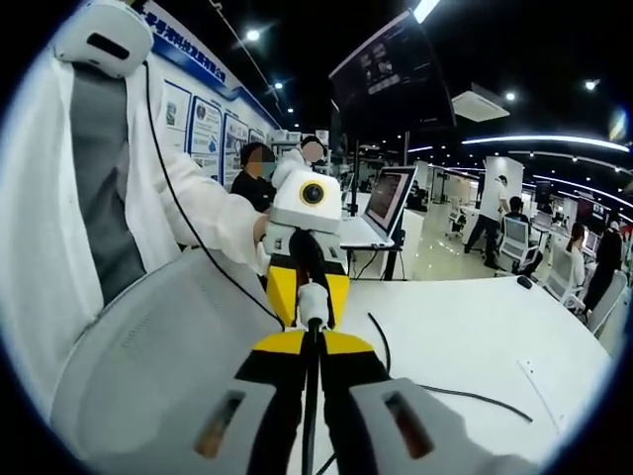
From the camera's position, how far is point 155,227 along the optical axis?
8.87 inches

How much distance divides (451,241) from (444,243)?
26.4 cm

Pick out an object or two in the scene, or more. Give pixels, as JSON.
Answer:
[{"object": "cable gland", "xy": [313, 294]}]

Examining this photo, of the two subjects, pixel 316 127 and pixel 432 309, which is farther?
pixel 316 127

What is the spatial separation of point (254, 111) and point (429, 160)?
4.388 metres

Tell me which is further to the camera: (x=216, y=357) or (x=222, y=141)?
(x=222, y=141)

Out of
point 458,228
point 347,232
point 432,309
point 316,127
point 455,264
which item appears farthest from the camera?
point 316,127

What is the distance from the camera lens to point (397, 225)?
26.53 inches

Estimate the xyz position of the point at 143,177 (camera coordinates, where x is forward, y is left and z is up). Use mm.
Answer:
(202, 234, 82)

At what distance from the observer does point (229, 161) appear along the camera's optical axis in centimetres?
230.7

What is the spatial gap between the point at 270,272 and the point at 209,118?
2.280 metres

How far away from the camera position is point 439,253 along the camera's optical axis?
115.63 inches

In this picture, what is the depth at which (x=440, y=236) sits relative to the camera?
381.0cm

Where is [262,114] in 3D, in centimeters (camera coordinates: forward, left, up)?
(305.8, 92.5, 213.4)

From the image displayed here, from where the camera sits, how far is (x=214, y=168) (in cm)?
198.4

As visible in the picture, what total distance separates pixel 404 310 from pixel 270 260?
471 millimetres

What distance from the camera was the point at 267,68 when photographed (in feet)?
7.148

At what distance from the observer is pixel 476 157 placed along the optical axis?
3978mm
